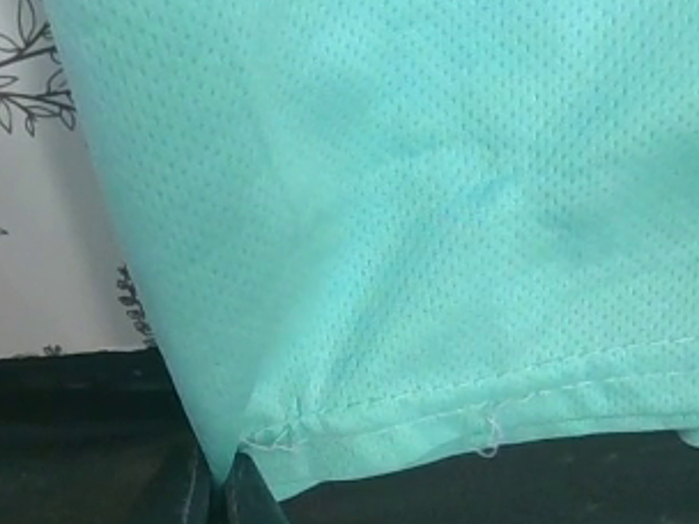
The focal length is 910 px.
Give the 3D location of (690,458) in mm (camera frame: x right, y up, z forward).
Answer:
(72, -42, 199)

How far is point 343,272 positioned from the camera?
13.3 cm

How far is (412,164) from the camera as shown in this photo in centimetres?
12.9

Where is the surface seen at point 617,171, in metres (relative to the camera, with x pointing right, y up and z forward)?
(0.037, 0.012, 0.134)

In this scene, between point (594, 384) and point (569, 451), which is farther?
point (569, 451)

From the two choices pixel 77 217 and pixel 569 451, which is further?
pixel 569 451

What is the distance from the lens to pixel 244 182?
4.65 inches

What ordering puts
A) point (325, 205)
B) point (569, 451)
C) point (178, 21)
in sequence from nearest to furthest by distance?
point (178, 21)
point (325, 205)
point (569, 451)

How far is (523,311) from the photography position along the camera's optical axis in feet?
0.47

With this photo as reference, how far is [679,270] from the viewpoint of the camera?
14.7 centimetres

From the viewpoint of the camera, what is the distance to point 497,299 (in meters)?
0.14

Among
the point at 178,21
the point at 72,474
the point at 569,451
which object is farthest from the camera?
the point at 569,451

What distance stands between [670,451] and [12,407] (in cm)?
13.4

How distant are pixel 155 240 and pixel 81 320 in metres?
0.03

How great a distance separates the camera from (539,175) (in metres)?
0.13

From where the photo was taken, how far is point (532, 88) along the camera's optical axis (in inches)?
4.98

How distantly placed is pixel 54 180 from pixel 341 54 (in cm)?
4.2

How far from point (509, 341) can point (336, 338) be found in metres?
0.03

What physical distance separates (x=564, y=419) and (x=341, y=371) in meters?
0.04

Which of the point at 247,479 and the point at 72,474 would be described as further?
the point at 72,474

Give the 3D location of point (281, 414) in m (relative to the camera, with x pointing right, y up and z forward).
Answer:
(-0.011, -0.024, 0.142)

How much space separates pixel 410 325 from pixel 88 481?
0.06 m

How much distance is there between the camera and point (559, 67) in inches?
4.96
